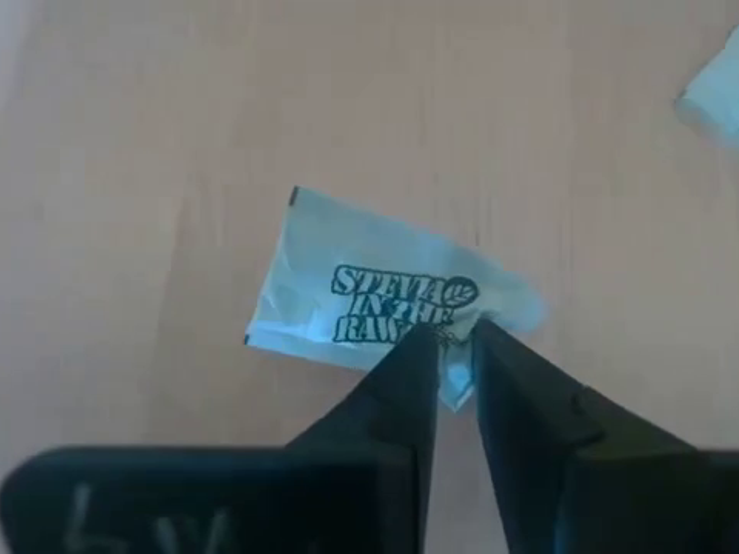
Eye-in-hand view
The packet at 381,296: less than 7 cm from camera? (yes/no) -> No.
The surface at 236,399: less than 5 cm from camera? (yes/no) -> No.
The surface at 102,474: less than 2 cm from camera? (yes/no) -> No.
The surface at 5,362: less than 30 cm from camera? (yes/no) -> Yes.
The surface at 86,100: less than 30 cm from camera? (yes/no) -> Yes.
The surface at 297,342: less than 6 cm from camera? (yes/no) -> No.
Report the depth value at the surface at 408,190. [centimetres] Leave out the unit. -> 12.3
Find the depth of the surface at 531,333. [centimetres] Leave out the unit. -> 11.4
